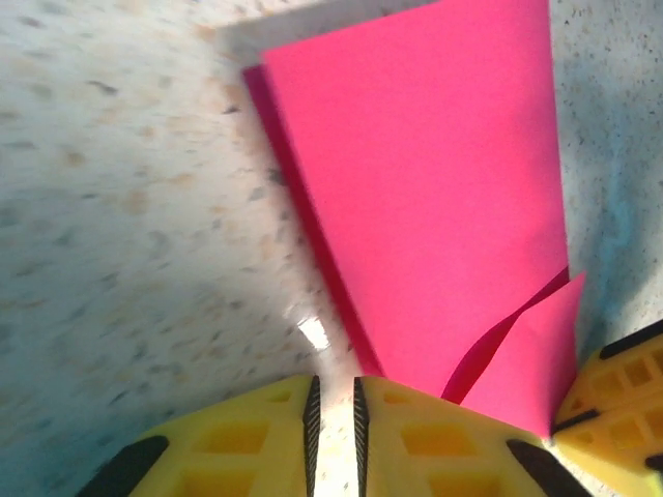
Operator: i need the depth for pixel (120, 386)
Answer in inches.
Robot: 2.9 inches.
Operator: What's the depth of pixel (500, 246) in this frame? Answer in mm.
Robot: 131 millimeters.
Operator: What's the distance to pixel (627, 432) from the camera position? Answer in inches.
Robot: 5.6 inches.
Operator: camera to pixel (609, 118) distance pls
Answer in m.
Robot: 0.163 meters.
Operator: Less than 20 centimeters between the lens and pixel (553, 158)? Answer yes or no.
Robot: Yes.
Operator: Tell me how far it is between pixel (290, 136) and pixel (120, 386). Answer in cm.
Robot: 5.9 centimeters.
